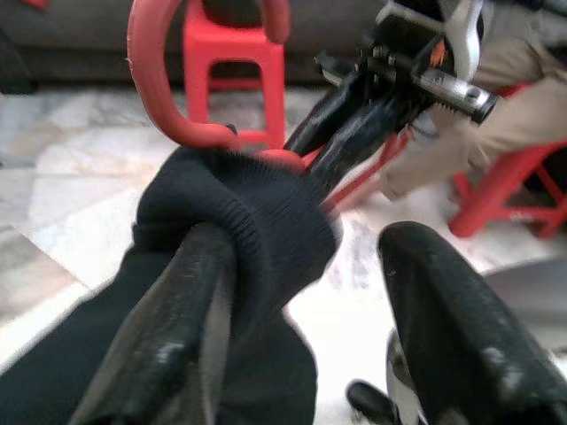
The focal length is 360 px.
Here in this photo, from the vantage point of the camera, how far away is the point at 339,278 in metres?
0.978

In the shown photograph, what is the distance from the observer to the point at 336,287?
962 millimetres

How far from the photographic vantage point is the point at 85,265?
3.030 ft

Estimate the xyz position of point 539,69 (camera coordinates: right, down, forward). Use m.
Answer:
(0.615, -0.350, 0.858)

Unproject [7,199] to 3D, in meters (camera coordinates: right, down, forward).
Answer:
(-0.786, -0.040, 1.003)

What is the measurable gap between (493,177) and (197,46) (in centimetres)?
85.2

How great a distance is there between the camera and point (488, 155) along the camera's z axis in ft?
2.616

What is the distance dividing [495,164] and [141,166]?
1.022 meters

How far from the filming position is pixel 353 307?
933 mm

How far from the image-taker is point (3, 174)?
104.8 cm

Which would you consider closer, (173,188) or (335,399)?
(173,188)

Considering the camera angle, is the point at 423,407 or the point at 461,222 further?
the point at 461,222

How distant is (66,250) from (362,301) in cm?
79.5

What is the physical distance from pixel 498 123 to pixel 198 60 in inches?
29.55

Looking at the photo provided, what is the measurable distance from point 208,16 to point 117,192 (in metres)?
0.562

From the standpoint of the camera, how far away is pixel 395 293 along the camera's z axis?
0.304 ft

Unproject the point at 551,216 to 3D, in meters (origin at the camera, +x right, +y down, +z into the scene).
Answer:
(0.791, 0.008, 1.057)

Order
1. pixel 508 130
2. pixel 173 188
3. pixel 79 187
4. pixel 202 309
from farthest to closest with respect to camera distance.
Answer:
pixel 79 187, pixel 508 130, pixel 173 188, pixel 202 309

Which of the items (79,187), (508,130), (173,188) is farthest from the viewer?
(79,187)

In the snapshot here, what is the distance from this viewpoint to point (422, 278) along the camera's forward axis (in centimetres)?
7.4

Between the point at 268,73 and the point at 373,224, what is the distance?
1.771ft

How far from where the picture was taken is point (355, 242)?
41.32 inches
